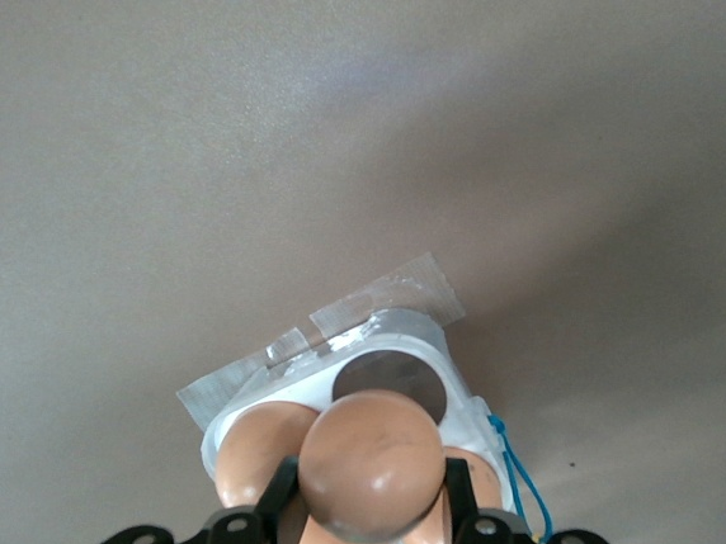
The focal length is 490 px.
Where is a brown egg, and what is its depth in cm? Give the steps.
Position in the image: (269, 431)
Endpoints: (218, 494), (294, 404)
Size in the image = √((294 − 218)² + (494 − 404)²) = 118 px
Actual size ≈ 4.0 cm
Distance = focal length × actual size / size in the image = 490 × 4.0 / 118 = 16.6 cm
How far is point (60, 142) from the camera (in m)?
0.19
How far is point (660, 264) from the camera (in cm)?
19.3
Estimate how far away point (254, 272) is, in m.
0.20
